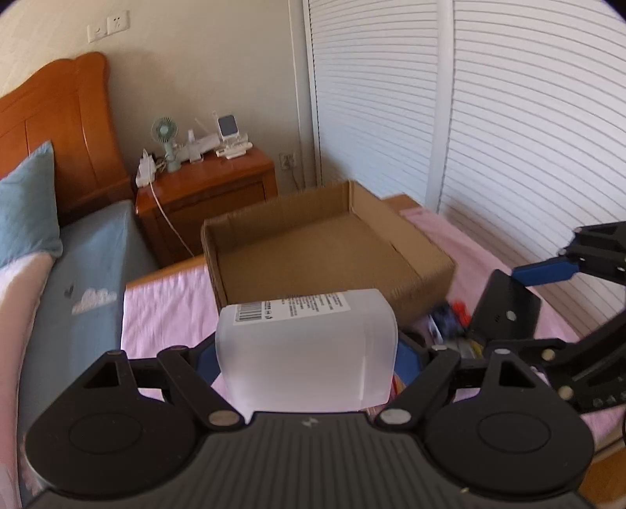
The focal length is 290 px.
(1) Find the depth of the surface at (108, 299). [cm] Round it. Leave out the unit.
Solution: 52
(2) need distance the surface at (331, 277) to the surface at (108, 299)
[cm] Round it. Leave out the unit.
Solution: 49
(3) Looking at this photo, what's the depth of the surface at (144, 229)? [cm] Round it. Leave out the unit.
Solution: 86
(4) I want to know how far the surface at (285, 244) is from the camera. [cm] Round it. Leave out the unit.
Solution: 44
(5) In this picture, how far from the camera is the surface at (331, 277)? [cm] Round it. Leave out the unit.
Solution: 38
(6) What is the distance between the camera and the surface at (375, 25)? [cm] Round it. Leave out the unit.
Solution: 64
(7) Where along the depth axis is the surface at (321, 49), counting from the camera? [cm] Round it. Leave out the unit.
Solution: 94
